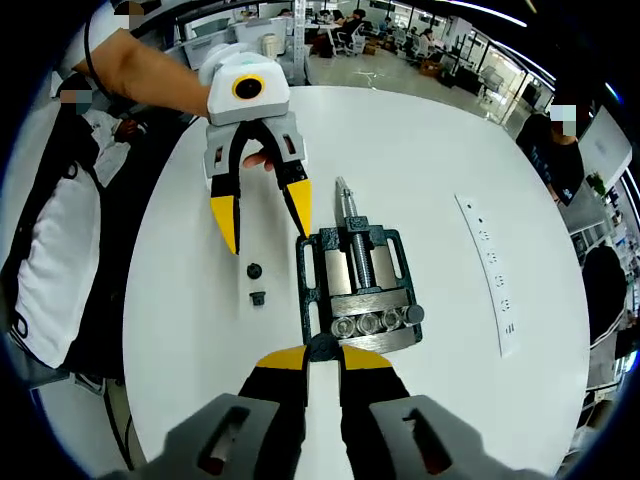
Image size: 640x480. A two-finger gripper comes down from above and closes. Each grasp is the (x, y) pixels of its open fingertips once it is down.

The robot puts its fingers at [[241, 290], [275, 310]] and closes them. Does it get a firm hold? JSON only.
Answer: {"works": true}

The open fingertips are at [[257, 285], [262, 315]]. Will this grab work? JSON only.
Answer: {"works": true}

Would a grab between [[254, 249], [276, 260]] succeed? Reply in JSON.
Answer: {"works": false, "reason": "misses"}

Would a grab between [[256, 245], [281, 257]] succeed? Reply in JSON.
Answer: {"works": false, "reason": "misses"}

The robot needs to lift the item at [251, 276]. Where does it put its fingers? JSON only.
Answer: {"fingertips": [[243, 265], [268, 279]]}

